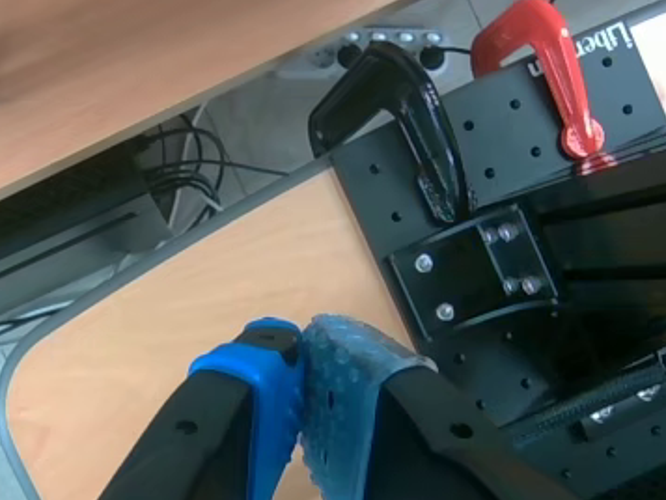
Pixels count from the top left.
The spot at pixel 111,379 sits 0.406m from the camera.
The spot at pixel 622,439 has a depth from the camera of 0.453m.
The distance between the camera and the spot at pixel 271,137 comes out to 1.125m.
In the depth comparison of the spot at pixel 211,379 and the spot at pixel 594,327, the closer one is the spot at pixel 211,379.
